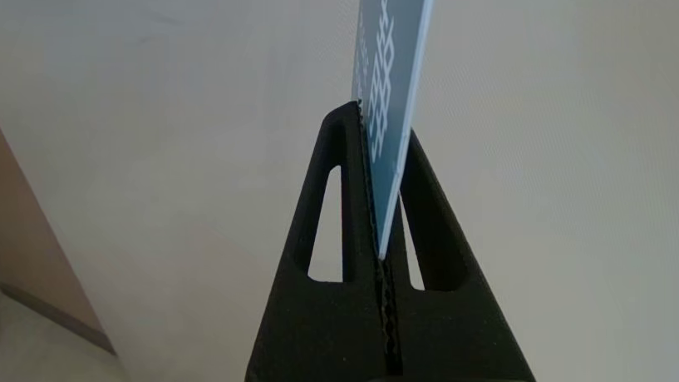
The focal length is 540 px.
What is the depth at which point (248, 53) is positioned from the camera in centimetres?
23.3

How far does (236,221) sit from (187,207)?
0.038 metres

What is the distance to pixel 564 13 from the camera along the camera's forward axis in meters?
0.175

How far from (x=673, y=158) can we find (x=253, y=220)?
23.0cm

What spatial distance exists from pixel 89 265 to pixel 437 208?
0.505m

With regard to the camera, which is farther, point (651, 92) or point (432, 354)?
point (651, 92)

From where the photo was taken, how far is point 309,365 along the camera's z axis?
0.073m

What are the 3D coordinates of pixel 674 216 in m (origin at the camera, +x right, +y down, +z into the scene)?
(0.137, 0.010, 0.226)

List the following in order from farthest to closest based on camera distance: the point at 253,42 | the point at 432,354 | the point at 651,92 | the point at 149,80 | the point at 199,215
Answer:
the point at 199,215 > the point at 149,80 > the point at 253,42 > the point at 651,92 > the point at 432,354

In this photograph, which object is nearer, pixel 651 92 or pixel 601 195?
pixel 651 92

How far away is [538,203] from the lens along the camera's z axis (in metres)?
0.246

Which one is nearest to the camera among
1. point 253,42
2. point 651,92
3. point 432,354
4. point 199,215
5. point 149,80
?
point 432,354

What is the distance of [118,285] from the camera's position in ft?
1.761

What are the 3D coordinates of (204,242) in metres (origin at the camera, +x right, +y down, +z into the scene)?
(-0.098, 0.037, 0.388)

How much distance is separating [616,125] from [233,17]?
156 mm

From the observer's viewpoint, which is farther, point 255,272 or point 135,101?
point 255,272

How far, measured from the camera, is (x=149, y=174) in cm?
34.3

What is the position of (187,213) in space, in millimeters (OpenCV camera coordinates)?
(-105, 15, 364)

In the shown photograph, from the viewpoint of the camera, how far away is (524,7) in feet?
0.583

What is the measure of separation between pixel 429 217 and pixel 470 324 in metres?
0.026

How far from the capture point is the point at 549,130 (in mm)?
213

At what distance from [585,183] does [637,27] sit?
0.075 metres

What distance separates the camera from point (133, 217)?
40.0 centimetres
